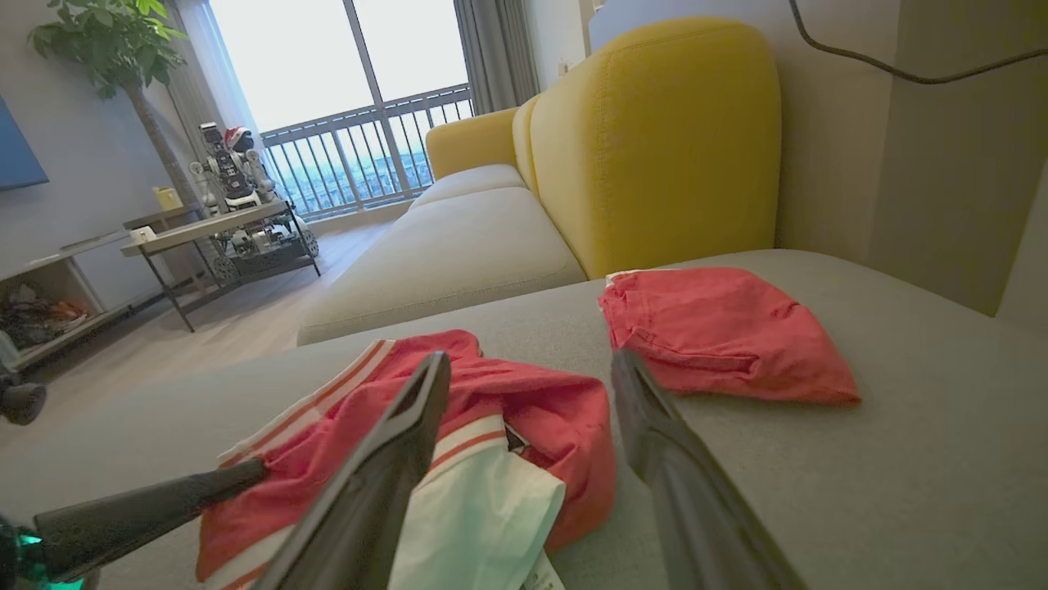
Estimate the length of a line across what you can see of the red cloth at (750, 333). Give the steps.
Real size: about 15.1 cm
Edges: (606, 322), (830, 340)
Size in pixels = sqrt((830 - 606)^2 + (340 - 322)^2) = 225 px
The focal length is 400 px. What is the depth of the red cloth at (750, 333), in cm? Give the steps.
Distance from the camera = focal length * real size / size in pixels = 400 * 15.1 / 225 = 26.8 cm
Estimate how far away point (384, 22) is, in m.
3.365
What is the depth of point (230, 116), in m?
3.416
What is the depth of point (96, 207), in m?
2.387
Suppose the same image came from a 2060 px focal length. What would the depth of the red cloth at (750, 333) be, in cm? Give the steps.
Distance from the camera = focal length * real size / size in pixels = 2060 * 15.1 / 225 = 138.2 cm
